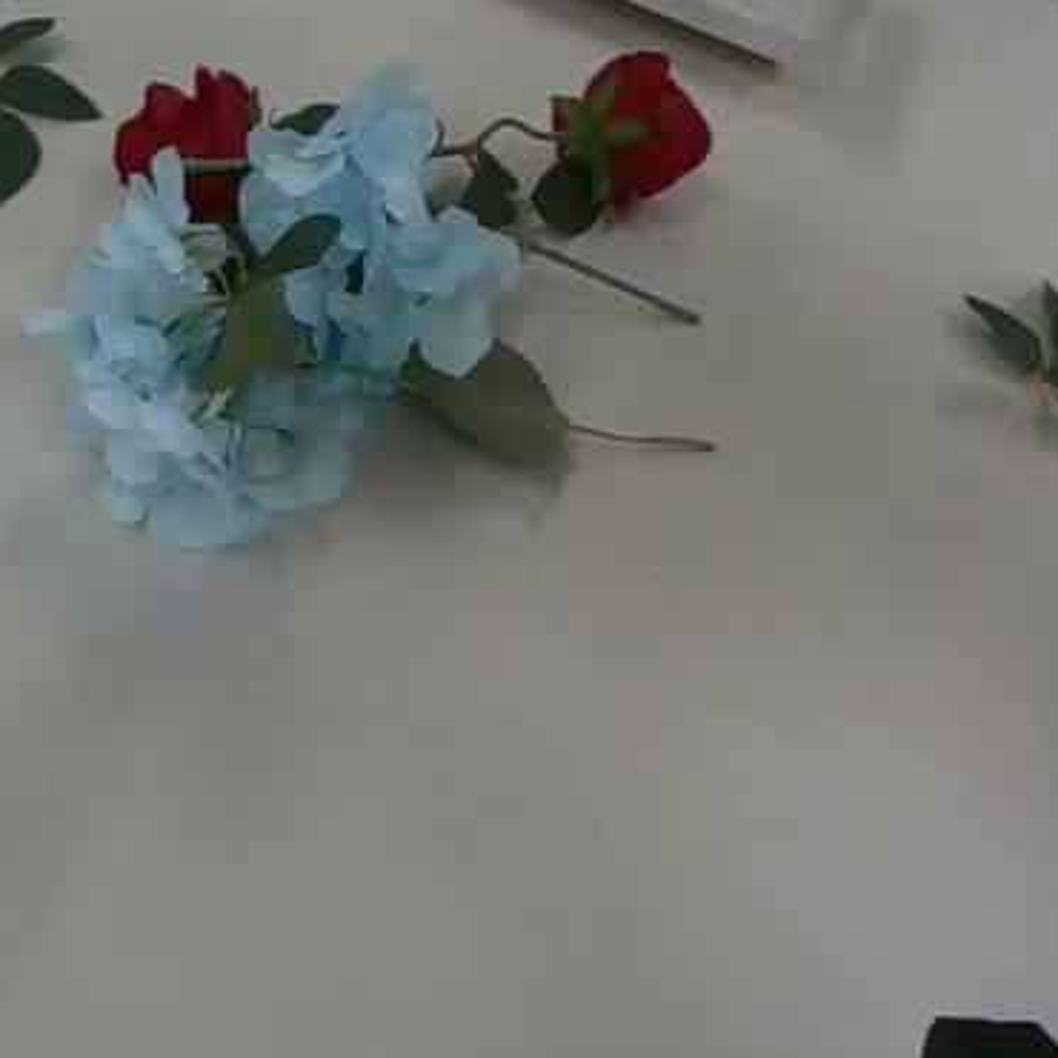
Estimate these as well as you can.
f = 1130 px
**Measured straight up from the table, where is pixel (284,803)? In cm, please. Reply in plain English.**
Relative to the table, the height of pixel (284,803) is 0.0 cm.

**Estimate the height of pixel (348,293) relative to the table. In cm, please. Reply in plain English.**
Relative to the table, the height of pixel (348,293) is 6.0 cm.

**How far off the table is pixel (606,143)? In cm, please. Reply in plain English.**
Pixel (606,143) is 4.3 cm above the table.

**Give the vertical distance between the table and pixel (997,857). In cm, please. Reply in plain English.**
Relative to the table, the height of pixel (997,857) is 0.0 cm.

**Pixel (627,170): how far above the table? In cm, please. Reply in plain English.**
Pixel (627,170) is 2.8 cm above the table.

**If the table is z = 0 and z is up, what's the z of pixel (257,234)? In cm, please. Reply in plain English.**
Measured up from the table, pixel (257,234) is at 6.6 cm.

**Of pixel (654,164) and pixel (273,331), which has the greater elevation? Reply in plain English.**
The one that's higher is pixel (273,331).

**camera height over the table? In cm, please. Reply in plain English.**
The lens's height over the table is 39.0 cm.

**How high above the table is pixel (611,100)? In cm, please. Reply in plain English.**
Relative to the table, the height of pixel (611,100) is 5.7 cm.

